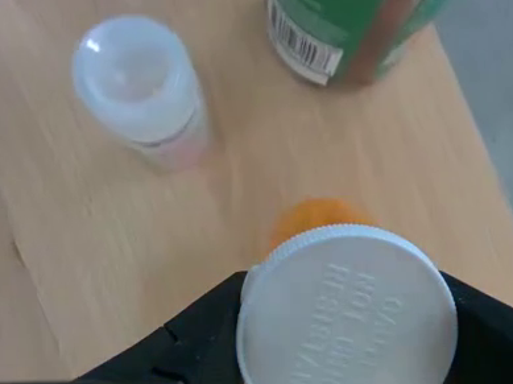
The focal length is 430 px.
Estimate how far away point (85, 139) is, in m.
0.169
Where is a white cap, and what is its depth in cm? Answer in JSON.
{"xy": [133, 77], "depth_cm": 11.7}
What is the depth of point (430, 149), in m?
0.186
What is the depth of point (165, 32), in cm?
11.6
